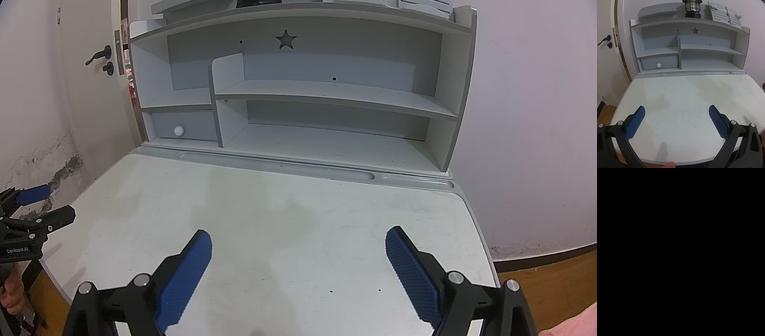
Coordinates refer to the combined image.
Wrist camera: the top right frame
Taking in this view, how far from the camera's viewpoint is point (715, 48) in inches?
16.73

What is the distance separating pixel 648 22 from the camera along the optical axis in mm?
279

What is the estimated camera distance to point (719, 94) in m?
0.294

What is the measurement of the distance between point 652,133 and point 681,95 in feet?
0.562

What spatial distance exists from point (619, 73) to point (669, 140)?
2.127ft

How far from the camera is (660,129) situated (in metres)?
0.192

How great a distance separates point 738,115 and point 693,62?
0.437 meters

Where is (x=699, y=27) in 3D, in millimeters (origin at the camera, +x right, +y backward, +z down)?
(128, -427, -377)

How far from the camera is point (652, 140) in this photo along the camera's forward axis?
162 millimetres

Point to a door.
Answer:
[598,45]

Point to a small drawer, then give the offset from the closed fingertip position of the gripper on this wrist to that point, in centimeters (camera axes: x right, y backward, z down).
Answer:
(660, 62), offset (-10.9, -30.3, -15.6)

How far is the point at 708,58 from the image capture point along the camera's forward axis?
57.3 centimetres

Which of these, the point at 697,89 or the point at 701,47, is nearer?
the point at 697,89

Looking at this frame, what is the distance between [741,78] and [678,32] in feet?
1.632

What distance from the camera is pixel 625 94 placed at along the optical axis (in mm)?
296

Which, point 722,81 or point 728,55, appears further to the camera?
point 728,55

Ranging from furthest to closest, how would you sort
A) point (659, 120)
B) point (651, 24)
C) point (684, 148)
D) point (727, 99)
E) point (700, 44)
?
point (700, 44), point (651, 24), point (727, 99), point (659, 120), point (684, 148)

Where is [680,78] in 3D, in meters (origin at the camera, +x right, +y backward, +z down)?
(-0.004, -0.385, -0.026)

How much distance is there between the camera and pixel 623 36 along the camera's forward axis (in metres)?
0.407

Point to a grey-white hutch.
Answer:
[688,51]
